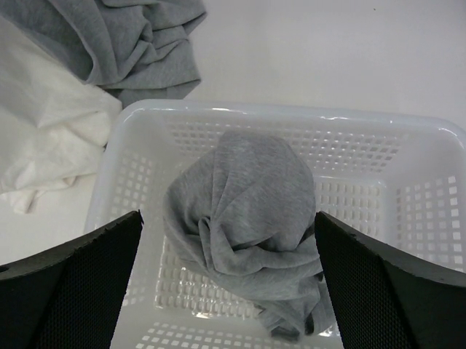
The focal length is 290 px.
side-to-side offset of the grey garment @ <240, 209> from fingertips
Best guess: 1.0 centimetres right.

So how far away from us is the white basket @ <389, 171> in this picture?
Maybe 33.0 centimetres.

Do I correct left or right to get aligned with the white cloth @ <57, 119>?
Left, as far as I can tell.

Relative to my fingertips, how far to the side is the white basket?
Something like 18.6 centimetres right.

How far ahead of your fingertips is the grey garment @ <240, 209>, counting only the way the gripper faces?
It's 4.9 centimetres.

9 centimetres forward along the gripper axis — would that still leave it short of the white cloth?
Yes

